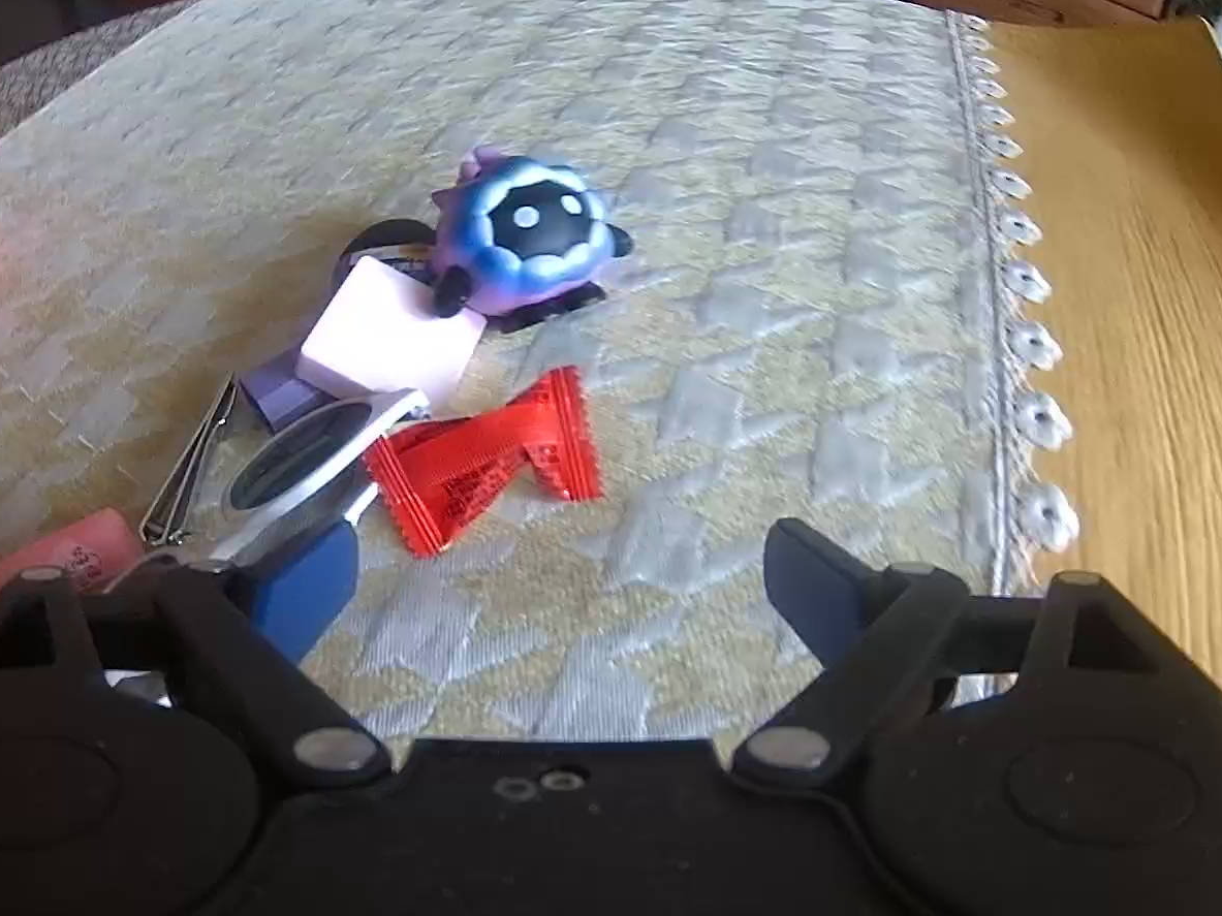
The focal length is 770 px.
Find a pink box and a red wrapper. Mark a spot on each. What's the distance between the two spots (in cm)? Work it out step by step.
Pink box: pixel (389, 336), depth: about 20.5 cm
Red wrapper: pixel (494, 459), depth: about 18.1 cm
Difference across the image: about 4.3 cm
Depth difference = 20.5 - 18.1 = 2.4 cm
Straight-line distance = sqrt(difference across the image^2 + depth difference^2) = sqrt(4.3^2 + 2.4^2) = 4.9 cm
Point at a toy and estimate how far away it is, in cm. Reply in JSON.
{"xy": [524, 243], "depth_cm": 20.6}
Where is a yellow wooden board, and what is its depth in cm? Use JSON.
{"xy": [1170, 367], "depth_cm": 21.6}
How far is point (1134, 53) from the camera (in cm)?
35.5
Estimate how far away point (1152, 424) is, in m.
0.199
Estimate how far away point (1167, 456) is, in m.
0.189
